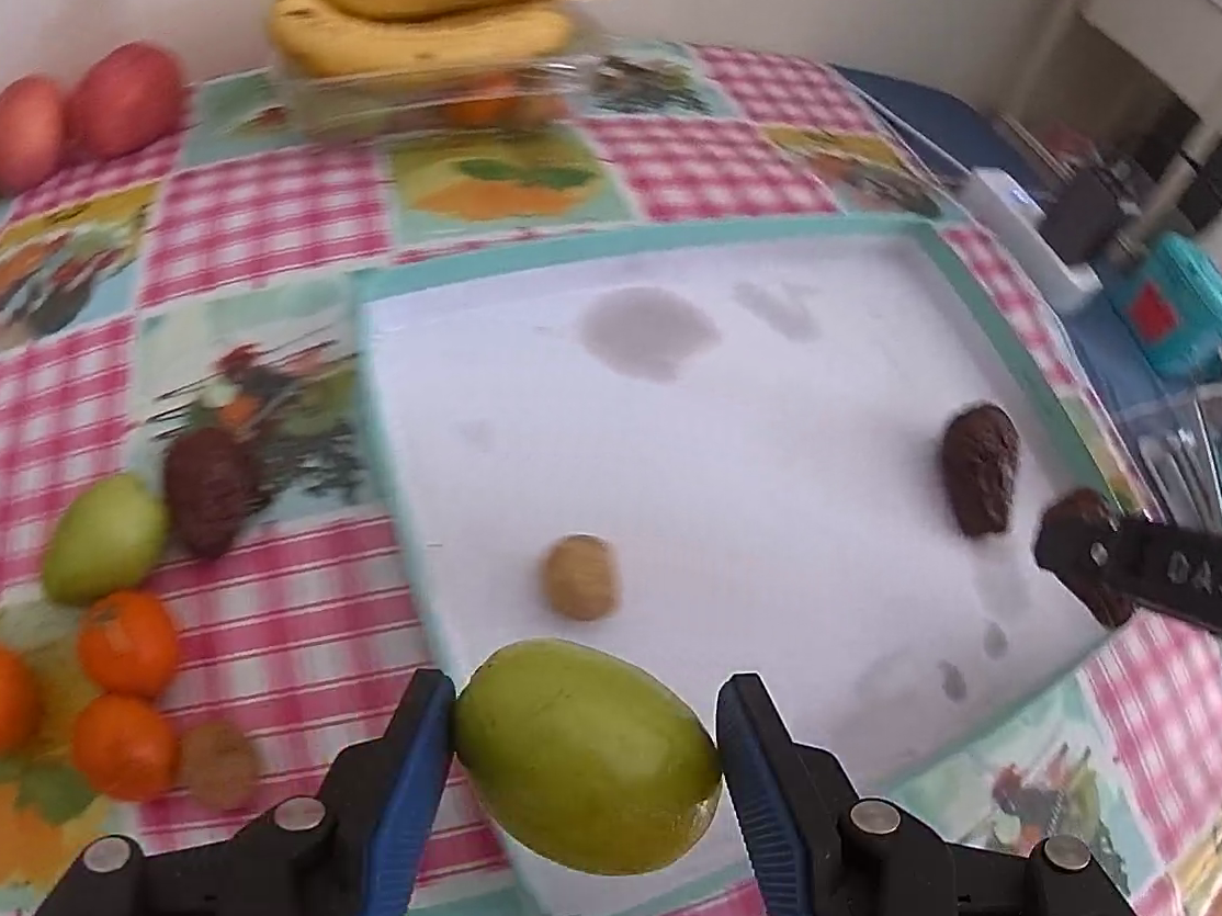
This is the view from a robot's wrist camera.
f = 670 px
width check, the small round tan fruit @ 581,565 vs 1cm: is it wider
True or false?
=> True
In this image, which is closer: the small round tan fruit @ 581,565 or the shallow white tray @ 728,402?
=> The small round tan fruit
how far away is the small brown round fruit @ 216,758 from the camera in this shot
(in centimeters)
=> 16.1cm
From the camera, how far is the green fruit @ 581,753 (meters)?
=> 0.102m
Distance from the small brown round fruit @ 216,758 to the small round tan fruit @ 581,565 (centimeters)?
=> 12.2cm
